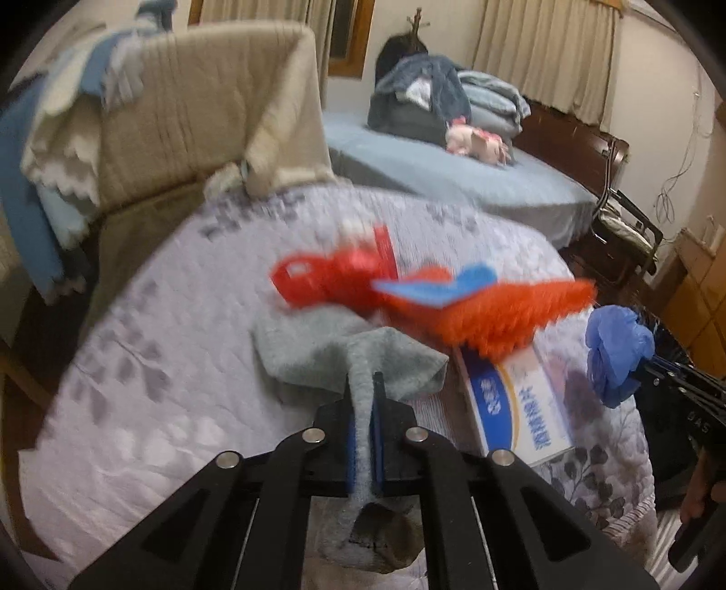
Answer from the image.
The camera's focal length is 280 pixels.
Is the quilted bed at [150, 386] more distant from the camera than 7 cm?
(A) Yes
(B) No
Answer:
(A) Yes
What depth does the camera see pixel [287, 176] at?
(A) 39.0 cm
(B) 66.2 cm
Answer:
(A) 39.0 cm
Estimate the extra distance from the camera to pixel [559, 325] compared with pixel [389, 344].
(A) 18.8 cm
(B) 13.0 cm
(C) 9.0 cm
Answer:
(B) 13.0 cm
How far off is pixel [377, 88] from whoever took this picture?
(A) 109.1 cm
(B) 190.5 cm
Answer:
(A) 109.1 cm
